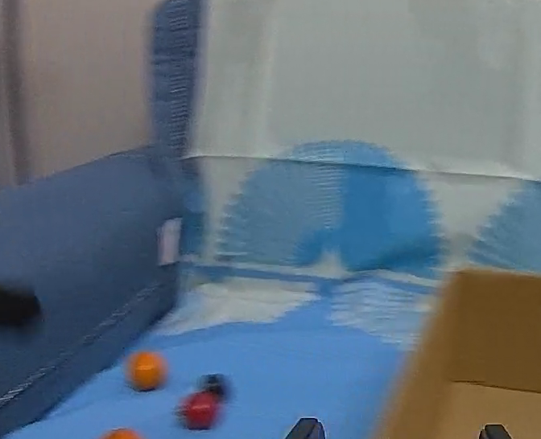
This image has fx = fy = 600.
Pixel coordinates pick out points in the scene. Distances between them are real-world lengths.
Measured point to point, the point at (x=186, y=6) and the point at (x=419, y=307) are 0.493 m apart.
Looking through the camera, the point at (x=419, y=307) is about 0.660 m away.
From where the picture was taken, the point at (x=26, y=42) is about 1.097 m away.
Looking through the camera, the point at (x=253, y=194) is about 0.729 m away.
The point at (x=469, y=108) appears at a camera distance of 0.642 m.
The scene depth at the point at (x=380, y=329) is 0.607 m.
